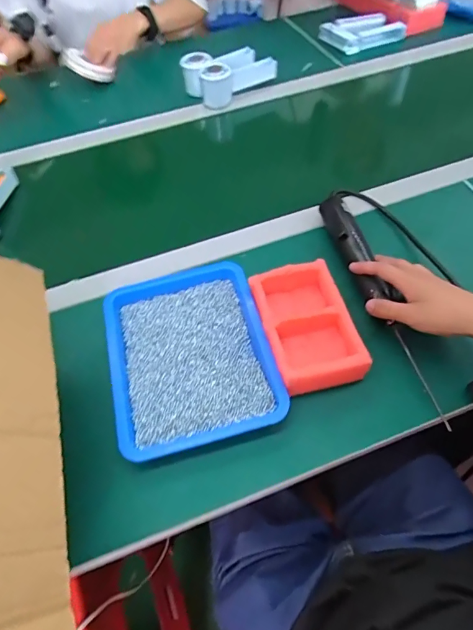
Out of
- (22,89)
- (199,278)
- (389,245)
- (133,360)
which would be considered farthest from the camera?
(22,89)

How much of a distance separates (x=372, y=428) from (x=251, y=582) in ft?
0.660

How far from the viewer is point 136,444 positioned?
1.376 ft

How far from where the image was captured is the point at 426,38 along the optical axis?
3.343ft

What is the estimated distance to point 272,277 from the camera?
507 millimetres

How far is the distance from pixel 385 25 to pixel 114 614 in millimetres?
1308

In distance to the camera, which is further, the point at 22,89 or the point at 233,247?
the point at 22,89

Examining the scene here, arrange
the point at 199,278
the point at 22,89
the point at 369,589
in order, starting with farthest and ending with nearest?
the point at 22,89 → the point at 199,278 → the point at 369,589

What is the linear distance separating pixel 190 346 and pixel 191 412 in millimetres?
84

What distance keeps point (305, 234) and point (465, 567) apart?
1.379ft

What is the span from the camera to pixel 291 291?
1.686 feet

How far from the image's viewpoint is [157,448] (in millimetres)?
415

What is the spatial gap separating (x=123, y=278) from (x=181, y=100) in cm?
51.2

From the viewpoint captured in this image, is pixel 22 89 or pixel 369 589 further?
pixel 22 89

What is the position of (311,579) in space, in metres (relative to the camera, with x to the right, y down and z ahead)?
(0.076, 0.266, 0.422)

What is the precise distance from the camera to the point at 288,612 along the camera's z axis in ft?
1.314

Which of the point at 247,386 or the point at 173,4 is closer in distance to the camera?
the point at 247,386

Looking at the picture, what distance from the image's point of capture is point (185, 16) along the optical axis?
3.513ft

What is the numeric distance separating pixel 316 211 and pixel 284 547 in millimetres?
438

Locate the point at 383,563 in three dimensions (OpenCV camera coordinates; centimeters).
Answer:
(14.9, 25.2, 42.5)

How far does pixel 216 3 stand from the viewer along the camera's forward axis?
2.123m

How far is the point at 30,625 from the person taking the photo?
0.258 metres

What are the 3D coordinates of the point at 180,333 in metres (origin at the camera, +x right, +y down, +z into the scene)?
(-0.067, 0.022, 0.503)
